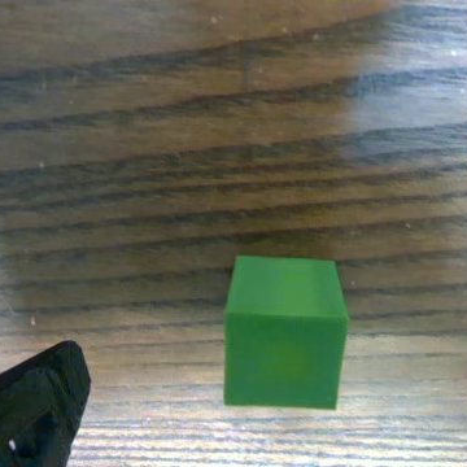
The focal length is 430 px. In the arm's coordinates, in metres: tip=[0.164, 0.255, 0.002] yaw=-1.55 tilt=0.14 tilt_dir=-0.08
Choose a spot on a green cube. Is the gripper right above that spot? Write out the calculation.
Green cube: pixel (287, 317)
Spot straight below the gripper: (284, 368)
Gap right in the image ≈ 0.000 m
Gap up in the image ≈ 0.018 m
Image right, in the arm's axes = (cos(yaw), sin(yaw)) = (cos(-1.55), sin(-1.55)) = (0.021, -1.000)
Image up, in the arm's axes = (-sin(yaw), cos(yaw)) = (1.000, 0.021)
Move = gap right × image right + gap up × image up = 0.000 × (0.021, -1.000) + 0.018 × (1.000, 0.021) = (0.018, 0.000) m
Goal = tip + move = (0.164, 0.255) + (0.018, 0.000) = (0.182, 0.255) m
Length of the move = √(0.018² + 0.000²) = 0.018 m
Lined up (within 0.02 m)? 0.018 < 0.02, so yes
